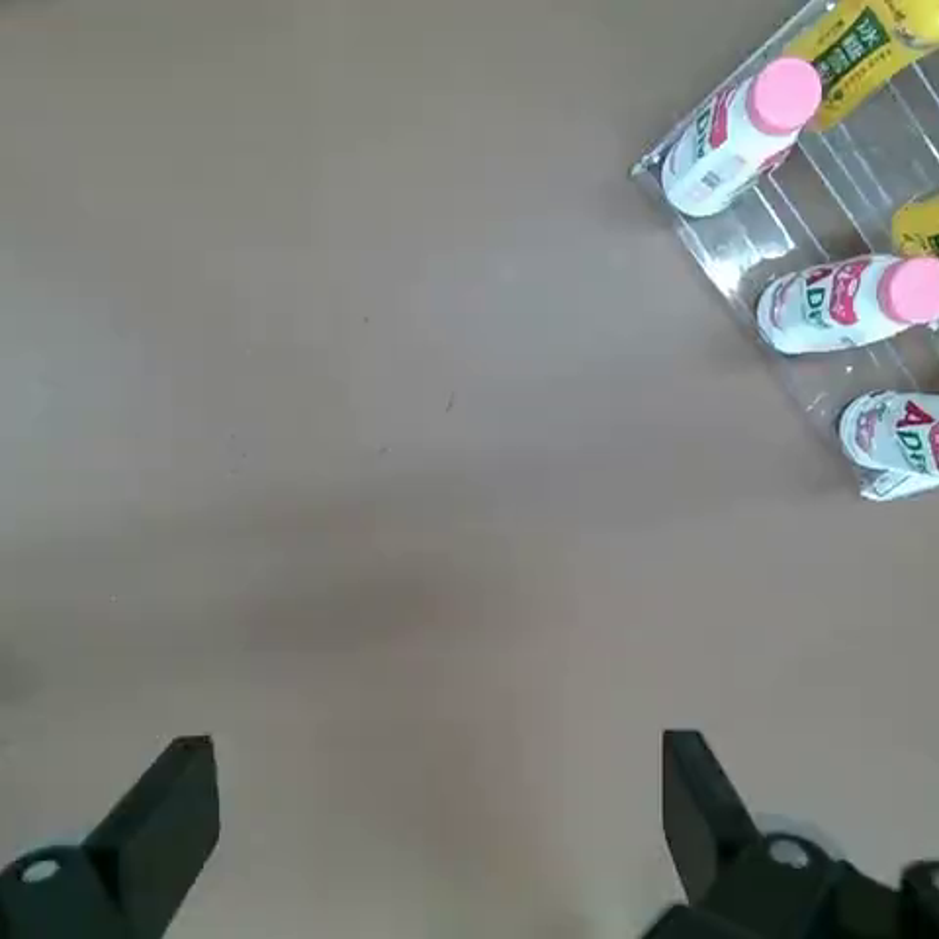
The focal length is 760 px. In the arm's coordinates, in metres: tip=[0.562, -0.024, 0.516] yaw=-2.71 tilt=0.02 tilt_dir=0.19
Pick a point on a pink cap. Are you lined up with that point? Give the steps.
Pink cap: pixel (787, 92)
Spot straight below the gripper: (491, 471)
Offset right in the image ≈ 0.174 m
Offset up in the image ≈ 0.239 m
Image right, in the arm's axes = (cos(yaw), sin(yaw)) = (cos(-2.71), sin(-2.71)) = (-0.908, -0.418)
Image up, in the arm's axes = (-sin(yaw), cos(yaw)) = (0.418, -0.908)
Move = offset right × image right + offset up × image up = 0.174 × (-0.908, -0.418) + 0.239 × (0.418, -0.908) = (-0.058, -0.290) m
Goal = tip + move = (0.562, -0.024) + (-0.058, -0.290) = (0.504, -0.314) m
Distance to move = √((-0.058)² + (-0.290)²) = 0.296 m
Lined up (within 0.02 m)? 0.296 ≥ 0.02, so no
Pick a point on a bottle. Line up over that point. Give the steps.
Bottle: pixel (744, 132)
Spot straight below the gripper: (491, 471)
Offset right in the image ≈ 0.157 m
Offset up in the image ≈ 0.225 m
Image right, in the arm's axes = (cos(yaw), sin(yaw)) = (cos(-2.71), sin(-2.71)) = (-0.908, -0.418)
Image up, in the arm's axes = (-sin(yaw), cos(yaw)) = (0.418, -0.908)
Move = offset right × image right + offset up × image up = 0.157 × (-0.908, -0.418) + 0.225 × (0.418, -0.908) = (-0.049, -0.270) m
Goal = tip + move = (0.562, -0.024) + (-0.049, -0.270) = (0.513, -0.294) m
Distance to move = √((-0.049)² + (-0.270)²) = 0.274 m
Lined up to begin with (within 0.02 m)? 0.274 ≥ 0.02, so no
